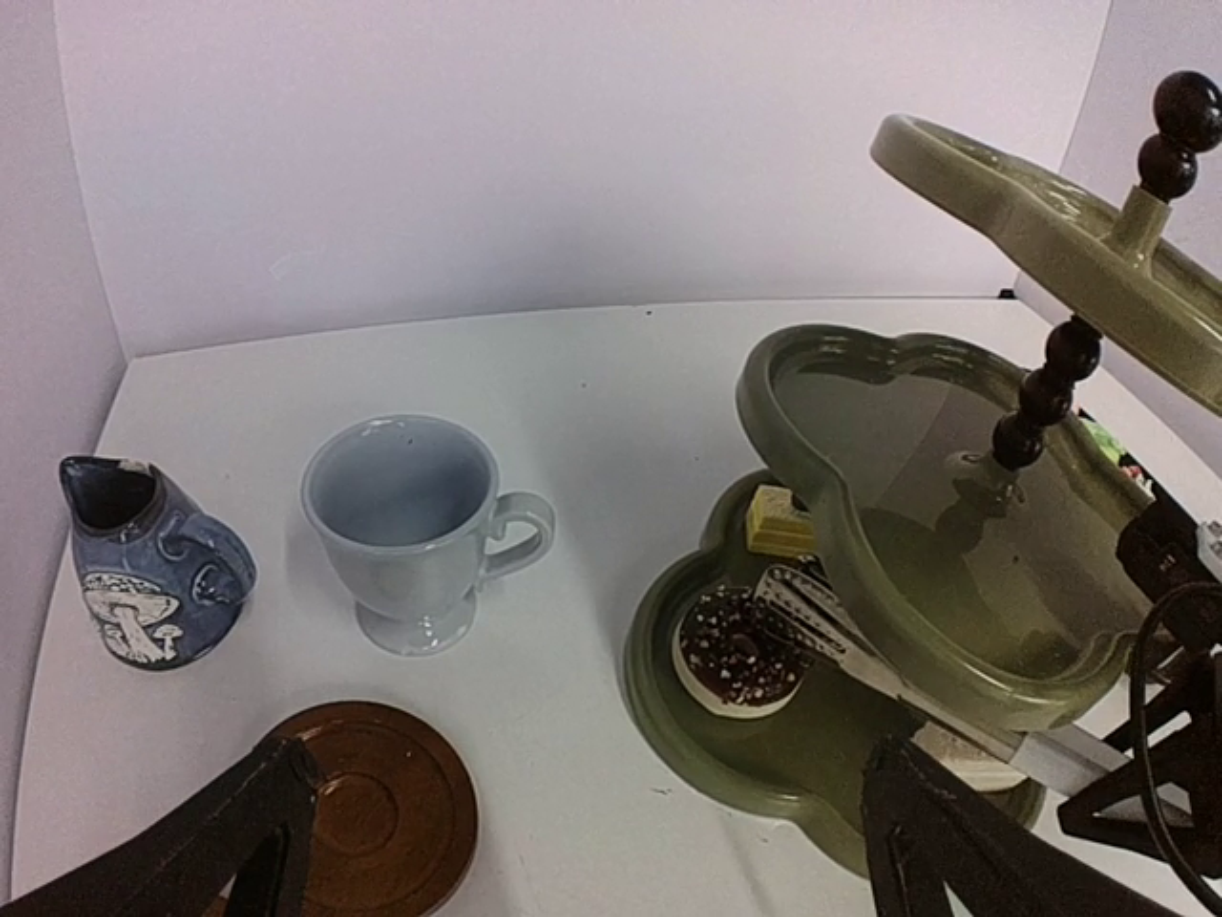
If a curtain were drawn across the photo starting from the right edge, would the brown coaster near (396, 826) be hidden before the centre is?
no
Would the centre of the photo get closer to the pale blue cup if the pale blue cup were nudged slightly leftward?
no
